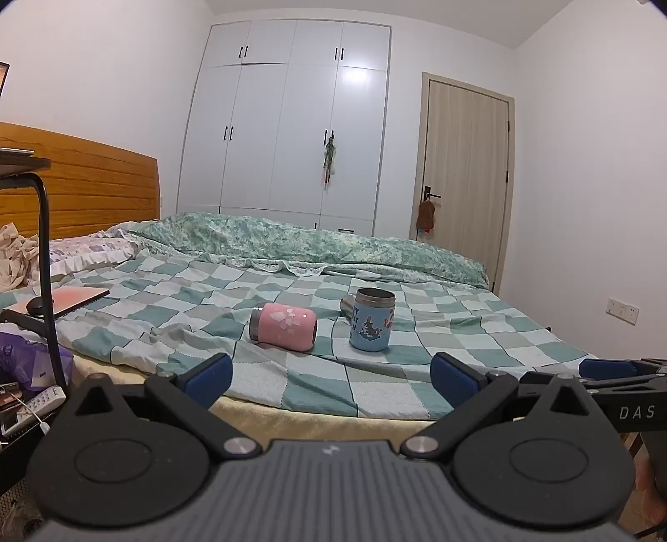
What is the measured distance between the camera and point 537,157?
2.003 meters

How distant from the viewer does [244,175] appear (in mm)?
2423

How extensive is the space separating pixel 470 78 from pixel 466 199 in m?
1.169

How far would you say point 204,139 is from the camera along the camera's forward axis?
2.365m

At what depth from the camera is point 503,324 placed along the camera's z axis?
2.586 feet

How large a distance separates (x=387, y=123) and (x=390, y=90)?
317 millimetres

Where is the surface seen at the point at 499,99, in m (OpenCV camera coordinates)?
(1.542, -1.643, 2.217)

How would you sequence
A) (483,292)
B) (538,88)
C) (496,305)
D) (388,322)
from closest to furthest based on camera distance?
(388,322), (496,305), (483,292), (538,88)

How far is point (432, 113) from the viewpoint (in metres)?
2.279

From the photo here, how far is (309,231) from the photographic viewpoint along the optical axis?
4.860 feet

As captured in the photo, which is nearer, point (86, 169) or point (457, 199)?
point (86, 169)

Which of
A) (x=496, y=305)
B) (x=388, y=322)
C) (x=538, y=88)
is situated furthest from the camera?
(x=538, y=88)

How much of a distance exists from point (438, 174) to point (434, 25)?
1.542m

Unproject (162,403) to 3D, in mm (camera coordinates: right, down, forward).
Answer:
(-46, 34, 71)

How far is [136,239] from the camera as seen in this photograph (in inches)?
47.09

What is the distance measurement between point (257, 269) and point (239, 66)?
2178 millimetres

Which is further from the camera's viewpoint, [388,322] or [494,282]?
[494,282]

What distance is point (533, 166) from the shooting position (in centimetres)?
207.9

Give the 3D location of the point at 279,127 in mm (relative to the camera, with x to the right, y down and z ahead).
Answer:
(-439, -1246, 2337)

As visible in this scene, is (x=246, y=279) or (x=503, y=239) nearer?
(x=246, y=279)

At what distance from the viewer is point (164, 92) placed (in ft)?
6.097

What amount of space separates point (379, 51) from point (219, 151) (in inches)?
65.16

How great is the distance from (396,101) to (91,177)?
2303 mm
